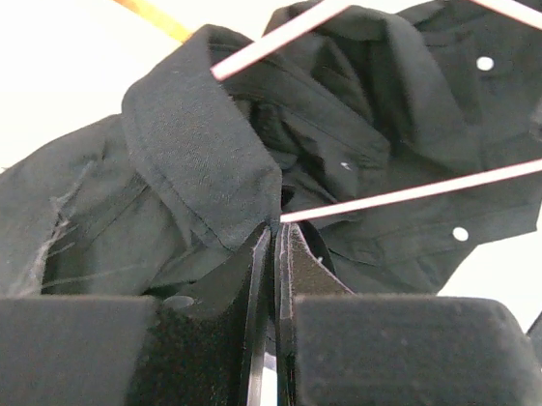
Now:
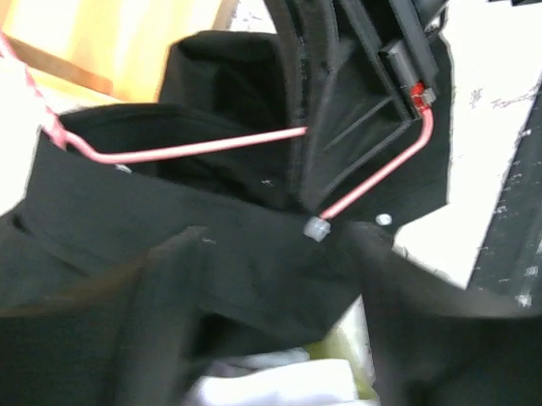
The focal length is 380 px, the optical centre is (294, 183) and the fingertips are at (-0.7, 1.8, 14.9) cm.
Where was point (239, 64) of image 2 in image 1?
[343, 41]
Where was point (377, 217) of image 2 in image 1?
[454, 229]
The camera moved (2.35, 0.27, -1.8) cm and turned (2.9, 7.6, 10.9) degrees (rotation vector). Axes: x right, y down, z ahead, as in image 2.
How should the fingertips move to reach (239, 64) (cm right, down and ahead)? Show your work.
In image 1: (343, 41)
Lens distortion: small
With the camera's turn undone = (343, 41) rotated by (-2.9, -7.6, -10.9) degrees = (267, 61)
Disparity in x = 267 − 239 = 28 px
Pixels from centre = 267 − 294 = -27 px
Depth = (focal length × move right − pixels from centre × move ahead) ÷ disparity = (380 × 2.35 − (-27) × (-1.8)) ÷ 28 = (893 − 48.6) ÷ 28 = 844.4 ÷ 28 = 30.2 cm
Right of the camera = (x − centre x) × depth ÷ focal length = (239 − 294) × 30.2 ÷ 380 = -4.4 cm
Down from the camera = (y − centre y) × depth ÷ focal length = (64 − 183) × 30.2 ÷ 380 = -9.5 cm
Offset = (right, down, depth) − fingertips = (-4.4, -9.5, 30.2) − (-0.7, 1.8, 14.9) = (-3.7, -11.3, 15.3) cm
Between the fingers? no
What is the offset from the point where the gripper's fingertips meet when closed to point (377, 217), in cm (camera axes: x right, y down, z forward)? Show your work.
In image 1: (454, 229)
Lens distortion: small
With the camera's turn undone = (454, 229) rotated by (-2.9, -7.6, -10.9) degrees = (406, 221)
Disparity in x = 406 − 377 = 29 px
Pixels from centre = 406 − 294 = 112 px
Depth = (focal length × move right − pixels from centre × move ahead) ÷ disparity = (380 × 2.35 − 112 × (-1.8)) ÷ 29 = (893 − (-201.6)) ÷ 29 = 1094.6 ÷ 29 = 37.7 cm
Right of the camera = (x − centre x) × depth ÷ focal length = (377 − 294) × 37.7 ÷ 380 = 8.2 cm
Down from the camera = (y − centre y) × depth ÷ focal length = (217 − 183) × 37.7 ÷ 380 = 3.4 cm
Offset = (right, down, depth) − fingertips = (8.2, 3.4, 37.7) − (-0.7, 1.8, 14.9) = (8.9, 1.6, 22.8) cm
Between the fingers? no
